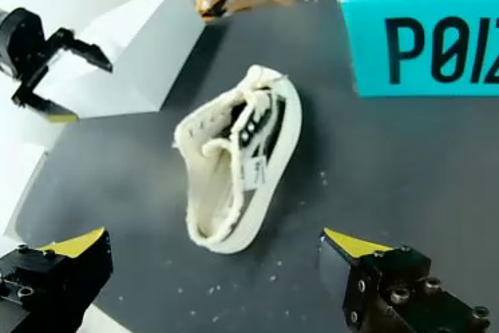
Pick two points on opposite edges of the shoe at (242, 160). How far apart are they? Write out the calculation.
Real size ≈ 13.9 cm
Edges: (176, 131), (280, 177)
Size in the image = √((280 − 176)² + (177 − 131)²) = 114 px
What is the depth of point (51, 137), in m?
1.484
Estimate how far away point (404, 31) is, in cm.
24.4
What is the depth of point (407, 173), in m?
0.267
